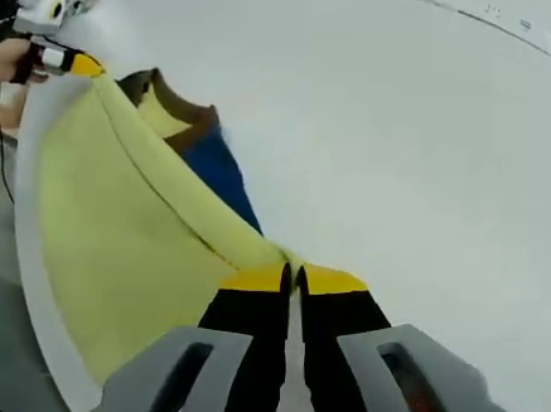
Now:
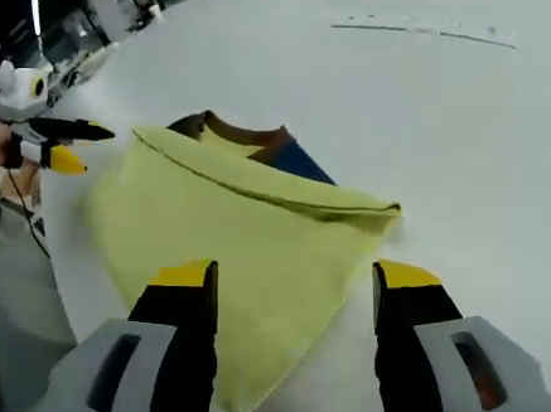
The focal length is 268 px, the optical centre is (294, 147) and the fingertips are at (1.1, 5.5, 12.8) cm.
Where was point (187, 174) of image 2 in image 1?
[117, 145]
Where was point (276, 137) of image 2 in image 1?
[203, 118]
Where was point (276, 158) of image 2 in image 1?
[195, 145]
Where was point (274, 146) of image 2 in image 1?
[199, 128]
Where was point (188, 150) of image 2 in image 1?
[122, 116]
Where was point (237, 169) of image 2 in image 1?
[153, 152]
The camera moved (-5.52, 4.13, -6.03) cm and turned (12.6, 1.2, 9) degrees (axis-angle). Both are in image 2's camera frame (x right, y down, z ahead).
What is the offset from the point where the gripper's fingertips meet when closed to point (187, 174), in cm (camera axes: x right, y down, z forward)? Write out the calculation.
In image 1: (117, 145)
Lens distortion: too large to triangulate
Estimated depth ~ 26.5 cm
Right of the camera ~ -11.3 cm
Down from the camera ~ 2.8 cm
Offset = (right, down, depth) - fingertips = (-11.3, 2.8, 26.5) - (1.1, 5.5, 12.8) = (-12.4, -2.7, 13.7) cm
Between the fingers? no
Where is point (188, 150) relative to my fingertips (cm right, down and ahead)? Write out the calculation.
In image 1: (122, 116)
Lens distortion: too large to triangulate
Estimated depth ~ 28.2 cm
Right of the camera ~ -11.8 cm
Down from the camera ~ 0.3 cm
Offset = (right, down, depth) - fingertips = (-11.8, 0.3, 28.2) - (1.1, 5.5, 12.8) = (-12.9, -5.2, 15.4) cm
Between the fingers? no
